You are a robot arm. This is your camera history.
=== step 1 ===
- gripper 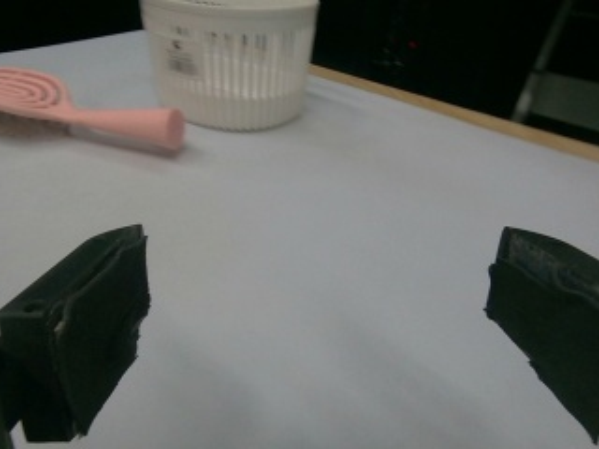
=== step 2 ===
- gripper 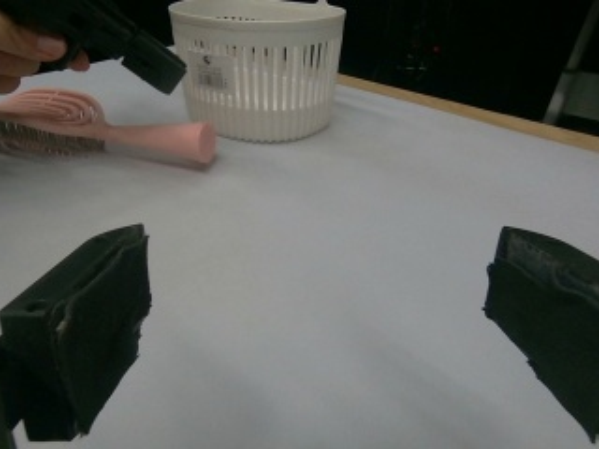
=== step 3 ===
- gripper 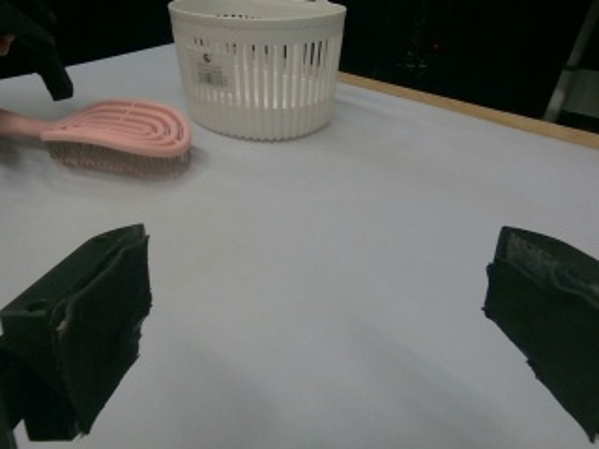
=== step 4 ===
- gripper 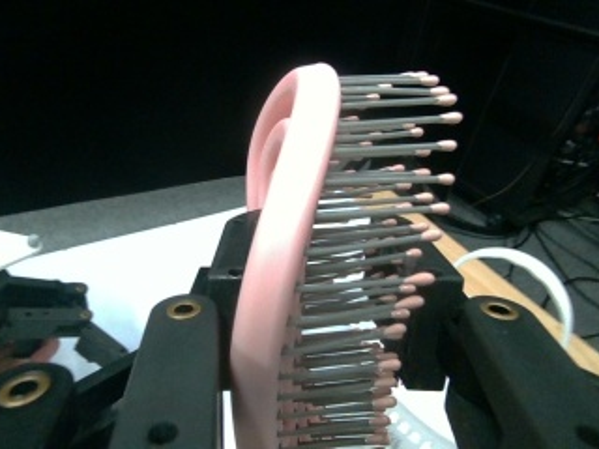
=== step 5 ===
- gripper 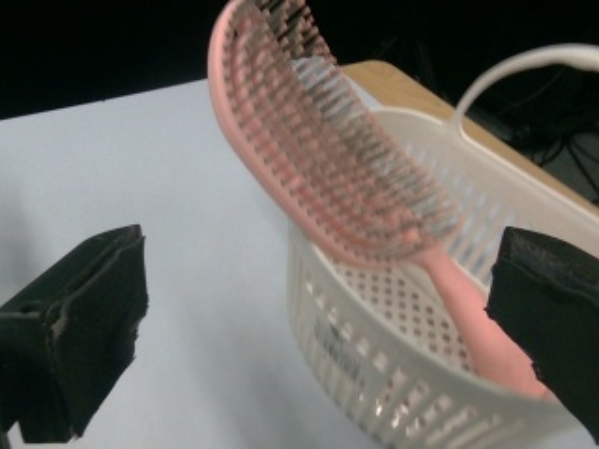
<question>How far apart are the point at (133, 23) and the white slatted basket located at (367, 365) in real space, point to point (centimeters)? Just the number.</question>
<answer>124</answer>
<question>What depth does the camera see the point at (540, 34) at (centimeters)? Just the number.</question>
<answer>124</answer>
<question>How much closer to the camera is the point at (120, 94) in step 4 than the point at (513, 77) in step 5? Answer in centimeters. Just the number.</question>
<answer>20</answer>
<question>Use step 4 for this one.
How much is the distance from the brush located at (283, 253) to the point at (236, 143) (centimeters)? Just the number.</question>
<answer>146</answer>
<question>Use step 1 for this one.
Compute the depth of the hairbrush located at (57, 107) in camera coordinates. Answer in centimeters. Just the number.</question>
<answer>31</answer>
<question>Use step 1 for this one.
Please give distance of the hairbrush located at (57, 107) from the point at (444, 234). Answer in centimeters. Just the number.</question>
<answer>31</answer>
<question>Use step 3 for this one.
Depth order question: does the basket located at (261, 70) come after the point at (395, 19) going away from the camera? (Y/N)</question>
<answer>N.</answer>
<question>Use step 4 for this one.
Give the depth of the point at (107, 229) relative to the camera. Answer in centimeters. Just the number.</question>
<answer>132</answer>
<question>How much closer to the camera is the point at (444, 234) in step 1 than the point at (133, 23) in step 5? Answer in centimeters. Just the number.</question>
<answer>85</answer>
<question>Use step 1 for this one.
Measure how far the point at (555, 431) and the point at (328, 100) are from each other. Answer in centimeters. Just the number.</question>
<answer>36</answer>
